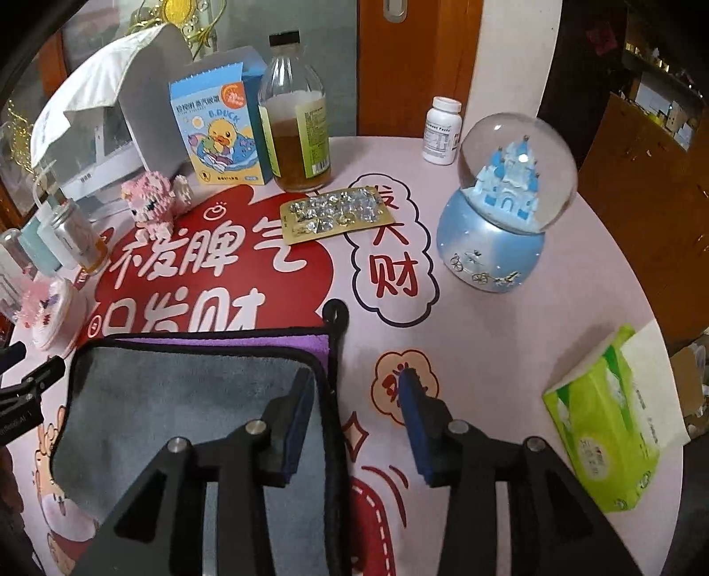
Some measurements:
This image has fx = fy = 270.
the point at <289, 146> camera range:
25.1 cm
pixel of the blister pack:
<337, 213>
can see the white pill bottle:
yes
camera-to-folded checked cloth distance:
no folded checked cloth visible
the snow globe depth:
17.8 cm
